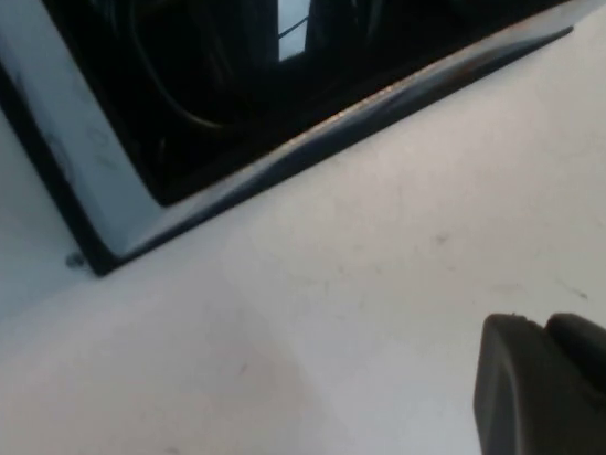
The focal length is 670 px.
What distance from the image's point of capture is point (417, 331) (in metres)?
0.156

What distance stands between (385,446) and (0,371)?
0.078 metres

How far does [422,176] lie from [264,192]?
1.77 inches

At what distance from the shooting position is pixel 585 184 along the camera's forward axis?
0.648 feet

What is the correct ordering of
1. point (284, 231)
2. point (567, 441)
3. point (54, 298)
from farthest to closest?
point (284, 231) > point (54, 298) > point (567, 441)

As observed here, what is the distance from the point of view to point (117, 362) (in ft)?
0.401

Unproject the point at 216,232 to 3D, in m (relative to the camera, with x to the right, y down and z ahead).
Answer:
(-0.018, 0.001, 0.138)

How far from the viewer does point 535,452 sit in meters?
0.061

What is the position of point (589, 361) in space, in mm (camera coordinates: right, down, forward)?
(40, 19, 95)

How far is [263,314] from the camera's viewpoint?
13.8cm

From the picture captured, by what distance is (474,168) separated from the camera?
17.8 centimetres

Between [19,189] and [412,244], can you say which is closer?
[19,189]

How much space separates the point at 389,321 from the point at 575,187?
7.9 cm

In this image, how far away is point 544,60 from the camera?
0.665 ft

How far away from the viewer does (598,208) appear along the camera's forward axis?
198 mm

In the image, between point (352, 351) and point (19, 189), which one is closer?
point (19, 189)

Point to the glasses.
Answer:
(198, 50)

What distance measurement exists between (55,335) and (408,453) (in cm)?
7.8
